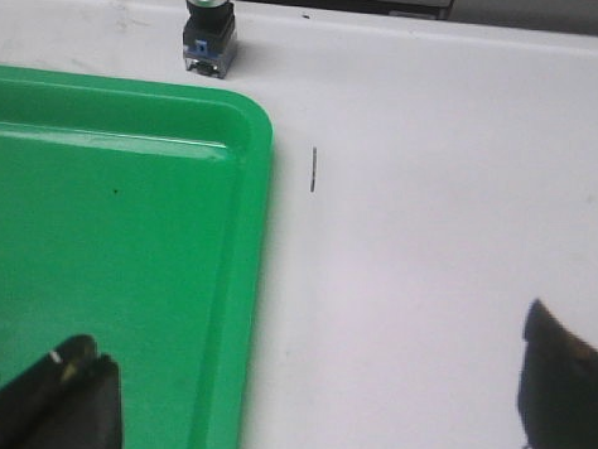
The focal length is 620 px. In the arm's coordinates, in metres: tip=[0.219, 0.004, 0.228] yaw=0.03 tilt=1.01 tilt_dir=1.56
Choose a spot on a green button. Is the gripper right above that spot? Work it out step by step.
Green button: pixel (207, 14)
Going straight down, the gripper lands: below the image
Offset right in the image ≈ -0.058 m
Offset up in the image ≈ 0.310 m
Image right, in the arm's axes = (cos(yaw), sin(yaw)) = (cos(0.03), sin(0.03)) = (1.000, 0.030)
Image up, in the arm's axes = (-sin(yaw), cos(yaw)) = (-0.030, 1.000)
Move = offset right × image right + offset up × image up = -0.058 × (1.000, 0.030) + 0.310 × (-0.030, 1.000) = (-0.067, 0.308) m
New position = tip + move = (0.219, 0.004) + (-0.067, 0.308) = (0.152, 0.312) m
Length of the move = √((-0.067)² + 0.308²) = 0.315 m
Lined up (within 0.02 m)? 0.315 ≥ 0.02, so no
